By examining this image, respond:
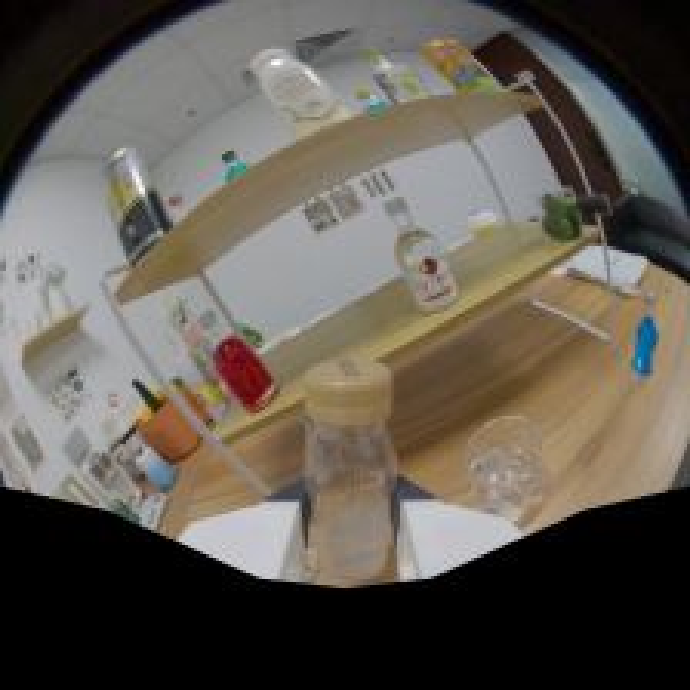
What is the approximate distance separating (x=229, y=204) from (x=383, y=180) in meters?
1.972

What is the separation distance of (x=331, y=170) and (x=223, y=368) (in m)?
0.217

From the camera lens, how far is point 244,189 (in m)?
0.158

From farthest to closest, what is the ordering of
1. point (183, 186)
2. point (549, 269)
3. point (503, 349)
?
point (183, 186)
point (503, 349)
point (549, 269)

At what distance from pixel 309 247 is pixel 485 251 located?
177.1 centimetres

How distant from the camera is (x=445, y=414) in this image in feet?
1.078

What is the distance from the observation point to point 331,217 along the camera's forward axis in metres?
1.815

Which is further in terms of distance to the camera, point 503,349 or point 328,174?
point 503,349

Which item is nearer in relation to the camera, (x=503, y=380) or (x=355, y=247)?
(x=503, y=380)

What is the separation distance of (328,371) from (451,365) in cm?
35.8

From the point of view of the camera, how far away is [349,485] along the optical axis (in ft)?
0.308

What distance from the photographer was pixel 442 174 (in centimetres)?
172.1

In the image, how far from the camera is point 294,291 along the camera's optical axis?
6.564ft

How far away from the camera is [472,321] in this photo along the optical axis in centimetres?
47.7

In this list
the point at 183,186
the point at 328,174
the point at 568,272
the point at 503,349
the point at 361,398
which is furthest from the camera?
the point at 183,186

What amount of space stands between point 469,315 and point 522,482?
5.29 inches

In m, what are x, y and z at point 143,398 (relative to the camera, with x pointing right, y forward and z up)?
(-0.513, 0.532, -0.132)

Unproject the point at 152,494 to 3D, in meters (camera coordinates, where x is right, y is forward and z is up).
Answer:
(-0.527, 0.502, -0.404)

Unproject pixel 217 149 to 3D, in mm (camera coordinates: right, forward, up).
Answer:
(-1020, 1506, 1577)

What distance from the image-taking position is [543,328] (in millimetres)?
342

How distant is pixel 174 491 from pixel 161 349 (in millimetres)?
902

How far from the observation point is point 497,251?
266mm

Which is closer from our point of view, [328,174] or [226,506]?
[328,174]
